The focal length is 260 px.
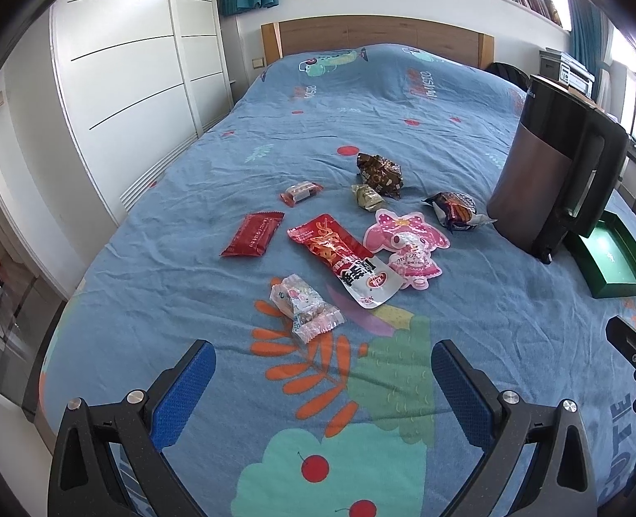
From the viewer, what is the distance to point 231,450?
15.3cm

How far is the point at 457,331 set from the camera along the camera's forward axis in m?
0.21

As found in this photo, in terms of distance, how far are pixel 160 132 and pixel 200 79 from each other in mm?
509

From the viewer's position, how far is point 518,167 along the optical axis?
0.24 meters

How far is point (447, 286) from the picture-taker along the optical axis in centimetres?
24.2

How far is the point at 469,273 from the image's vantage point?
0.819ft

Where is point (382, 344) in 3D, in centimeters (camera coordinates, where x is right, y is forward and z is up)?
(5.8, 21.1, -7.6)

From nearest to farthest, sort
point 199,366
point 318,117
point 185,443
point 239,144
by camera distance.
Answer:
1. point 199,366
2. point 185,443
3. point 239,144
4. point 318,117

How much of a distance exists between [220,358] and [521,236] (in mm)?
400

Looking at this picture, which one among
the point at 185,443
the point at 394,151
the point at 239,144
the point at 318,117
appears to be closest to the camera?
the point at 185,443

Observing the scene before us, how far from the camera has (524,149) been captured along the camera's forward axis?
22.3 cm

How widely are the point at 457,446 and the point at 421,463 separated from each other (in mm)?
33

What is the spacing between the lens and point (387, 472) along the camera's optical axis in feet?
0.44

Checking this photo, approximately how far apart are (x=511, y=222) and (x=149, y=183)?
116.6 centimetres

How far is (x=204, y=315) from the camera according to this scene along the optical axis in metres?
0.25

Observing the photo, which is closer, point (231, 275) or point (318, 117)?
point (231, 275)

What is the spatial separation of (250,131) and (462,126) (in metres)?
0.64

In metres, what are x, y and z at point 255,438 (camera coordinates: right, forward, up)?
(-0.050, 0.160, -0.143)

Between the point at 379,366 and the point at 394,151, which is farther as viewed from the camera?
the point at 394,151

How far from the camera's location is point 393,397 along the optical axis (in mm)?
177

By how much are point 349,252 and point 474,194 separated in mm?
254

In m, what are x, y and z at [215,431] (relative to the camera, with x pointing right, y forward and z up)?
(-0.087, 0.164, -0.143)

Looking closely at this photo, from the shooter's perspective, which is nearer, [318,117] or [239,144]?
[239,144]
